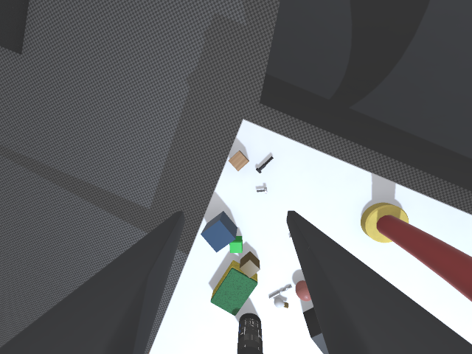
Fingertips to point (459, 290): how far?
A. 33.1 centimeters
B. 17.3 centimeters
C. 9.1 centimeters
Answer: A. 33.1 centimeters
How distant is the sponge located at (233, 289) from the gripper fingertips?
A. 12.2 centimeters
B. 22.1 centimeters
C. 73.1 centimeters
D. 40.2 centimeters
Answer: D. 40.2 centimeters
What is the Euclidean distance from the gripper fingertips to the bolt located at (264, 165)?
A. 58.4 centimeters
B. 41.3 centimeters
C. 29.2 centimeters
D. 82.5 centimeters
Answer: C. 29.2 centimeters
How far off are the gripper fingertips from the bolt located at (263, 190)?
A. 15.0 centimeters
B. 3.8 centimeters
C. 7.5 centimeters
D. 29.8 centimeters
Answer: D. 29.8 centimeters
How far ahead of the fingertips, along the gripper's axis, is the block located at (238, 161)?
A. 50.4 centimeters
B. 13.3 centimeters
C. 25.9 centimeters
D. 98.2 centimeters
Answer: C. 25.9 centimeters
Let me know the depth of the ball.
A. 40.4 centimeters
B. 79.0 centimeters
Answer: A. 40.4 centimeters
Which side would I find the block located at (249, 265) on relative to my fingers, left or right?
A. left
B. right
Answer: B. right
